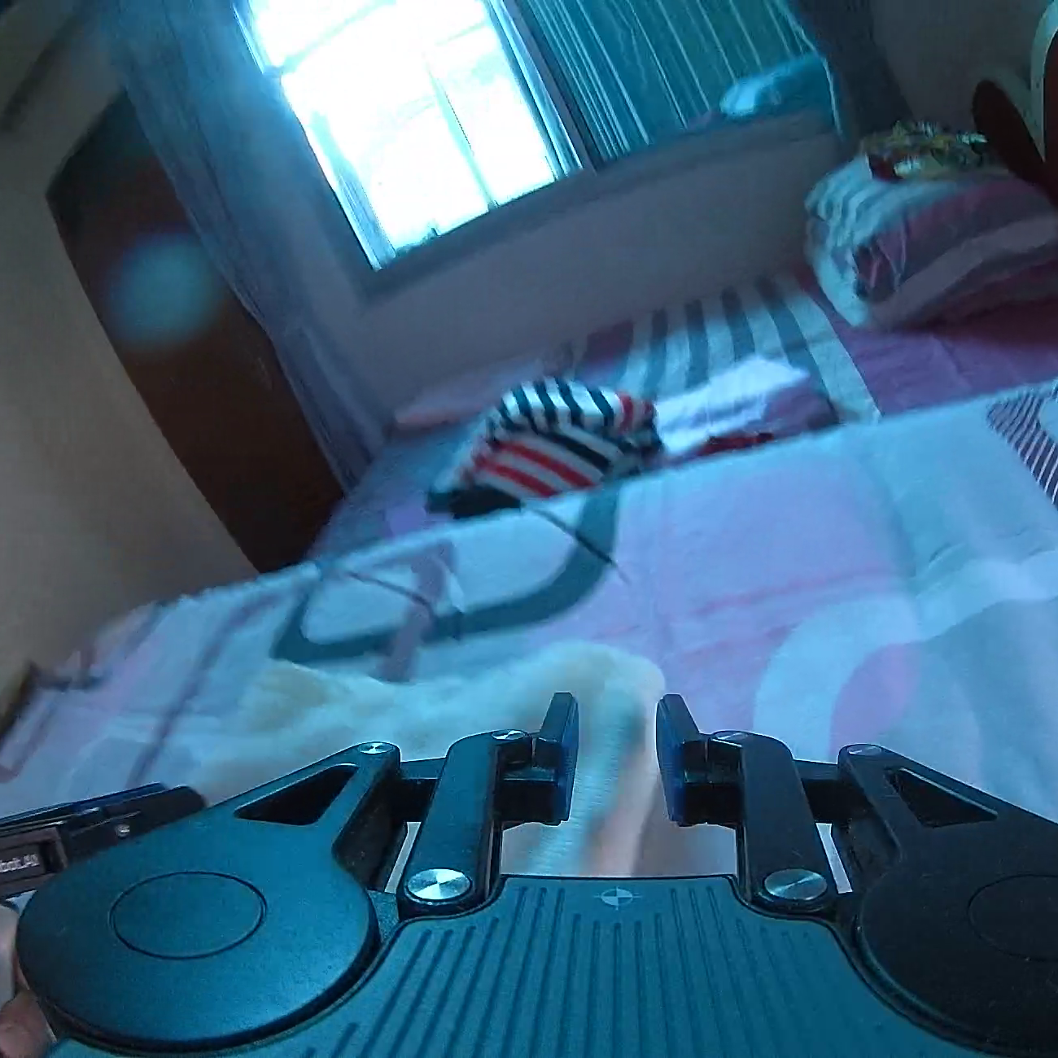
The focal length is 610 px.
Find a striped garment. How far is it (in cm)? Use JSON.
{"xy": [557, 435], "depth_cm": 78.6}
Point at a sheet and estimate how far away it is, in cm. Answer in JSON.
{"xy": [1022, 592], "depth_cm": 17.9}
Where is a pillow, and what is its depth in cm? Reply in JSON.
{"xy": [895, 251], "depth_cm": 91.6}
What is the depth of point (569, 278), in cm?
163.5
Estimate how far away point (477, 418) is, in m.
1.49
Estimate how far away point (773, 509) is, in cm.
27.2
